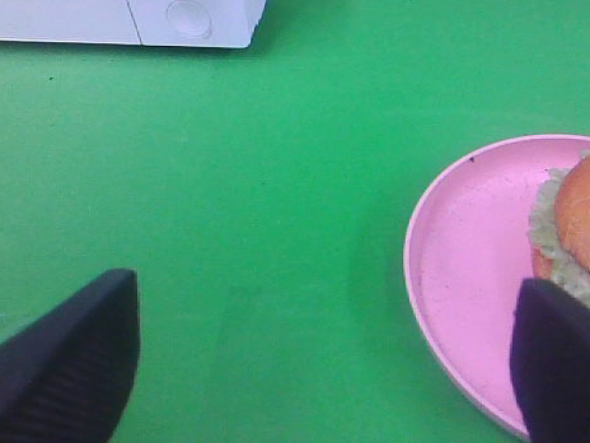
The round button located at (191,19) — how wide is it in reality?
33 millimeters
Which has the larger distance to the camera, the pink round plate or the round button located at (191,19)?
The round button
